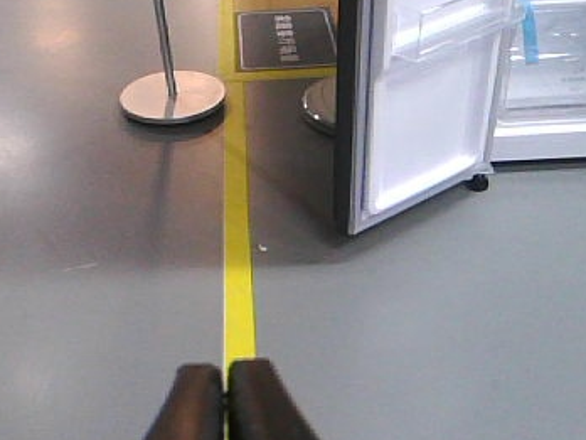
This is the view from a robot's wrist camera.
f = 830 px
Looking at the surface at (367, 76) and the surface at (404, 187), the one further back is the surface at (404, 187).
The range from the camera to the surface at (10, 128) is 2.06 m.
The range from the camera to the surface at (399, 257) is 1.58 m.
